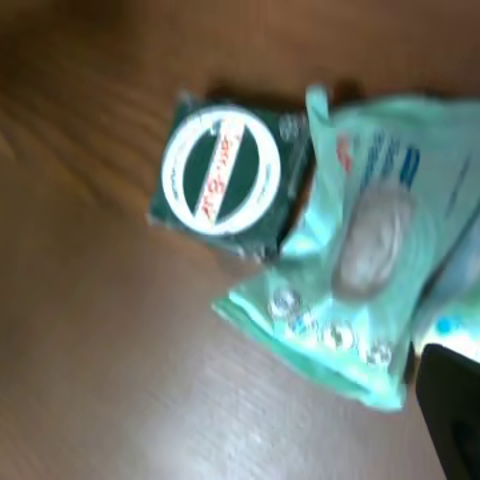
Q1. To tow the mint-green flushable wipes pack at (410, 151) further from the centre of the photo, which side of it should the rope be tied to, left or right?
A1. right

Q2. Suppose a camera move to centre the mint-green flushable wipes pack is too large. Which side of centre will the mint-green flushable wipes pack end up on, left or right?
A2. left

